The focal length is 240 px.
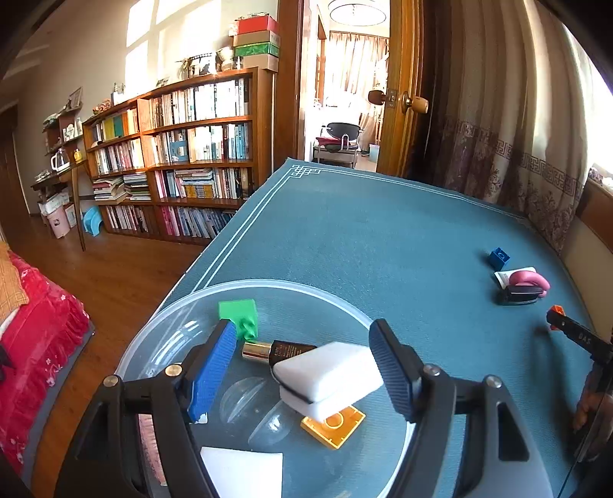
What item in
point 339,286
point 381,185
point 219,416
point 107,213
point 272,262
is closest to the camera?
point 219,416

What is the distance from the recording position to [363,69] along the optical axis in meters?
3.137

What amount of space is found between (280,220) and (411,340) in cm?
25.5

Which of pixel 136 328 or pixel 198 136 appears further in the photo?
pixel 198 136

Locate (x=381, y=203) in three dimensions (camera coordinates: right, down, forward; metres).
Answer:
(0.150, -0.110, 0.420)

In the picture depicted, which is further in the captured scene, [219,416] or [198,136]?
[198,136]

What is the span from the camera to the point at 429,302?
9.48 inches

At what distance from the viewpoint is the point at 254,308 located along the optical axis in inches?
7.46

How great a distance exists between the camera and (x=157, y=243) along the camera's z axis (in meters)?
1.511

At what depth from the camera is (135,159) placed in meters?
1.216

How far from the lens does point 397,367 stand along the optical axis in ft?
0.249

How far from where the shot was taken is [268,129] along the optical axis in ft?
3.689

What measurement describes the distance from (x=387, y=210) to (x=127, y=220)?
1975 mm

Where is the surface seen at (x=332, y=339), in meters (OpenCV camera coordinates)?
(0.027, 0.068, 0.196)

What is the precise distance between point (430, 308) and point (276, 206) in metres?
0.288

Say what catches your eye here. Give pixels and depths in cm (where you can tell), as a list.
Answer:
- curtain (536, 126)
- wall (149, 41)
- wooden floor (114, 276): 121.0 cm

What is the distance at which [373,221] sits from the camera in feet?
1.206

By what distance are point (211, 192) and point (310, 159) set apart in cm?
187.4
